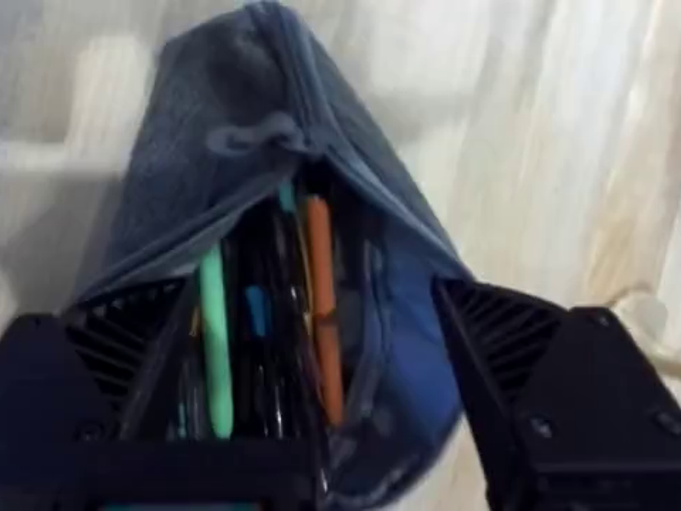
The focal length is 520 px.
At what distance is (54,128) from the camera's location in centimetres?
21.0

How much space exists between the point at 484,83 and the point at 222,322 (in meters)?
0.21

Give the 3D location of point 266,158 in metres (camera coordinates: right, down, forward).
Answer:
(-0.030, -0.039, 0.206)

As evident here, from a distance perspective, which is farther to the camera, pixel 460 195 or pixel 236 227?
pixel 460 195

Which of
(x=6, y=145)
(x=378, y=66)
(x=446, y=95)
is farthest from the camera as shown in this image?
(x=446, y=95)

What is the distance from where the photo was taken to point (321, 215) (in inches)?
8.83

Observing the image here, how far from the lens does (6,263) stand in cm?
20.8

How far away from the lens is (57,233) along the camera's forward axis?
0.21 meters

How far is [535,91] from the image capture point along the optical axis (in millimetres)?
340

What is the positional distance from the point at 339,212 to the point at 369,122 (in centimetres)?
4.0

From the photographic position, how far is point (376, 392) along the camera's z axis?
0.755 ft

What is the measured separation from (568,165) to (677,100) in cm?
12.9

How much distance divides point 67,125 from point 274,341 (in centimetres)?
12.7

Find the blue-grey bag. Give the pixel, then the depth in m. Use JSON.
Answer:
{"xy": [274, 172], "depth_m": 0.204}

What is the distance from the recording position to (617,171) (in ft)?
1.28

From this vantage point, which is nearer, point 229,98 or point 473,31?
point 229,98

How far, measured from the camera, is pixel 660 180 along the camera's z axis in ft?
1.36

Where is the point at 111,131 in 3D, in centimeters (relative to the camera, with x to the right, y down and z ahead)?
(-10.0, -5.4, 22.1)
